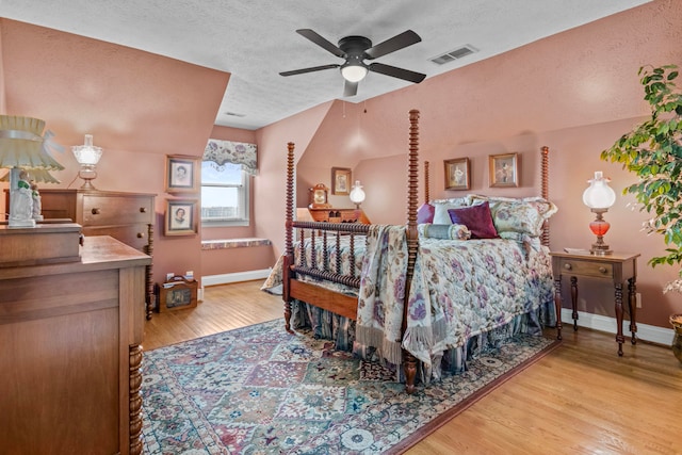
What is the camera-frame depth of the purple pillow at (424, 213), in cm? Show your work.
Opposite edges: (426, 203), (426, 223)
Actual span across the line of sight ≈ 23.2 cm
Span in pixels = 223 - 203 = 20 px
Focal length ≈ 350 px
Depth = focal length * actual span / span in pixels = 350 * 23.2 / 20 = 406.0 cm
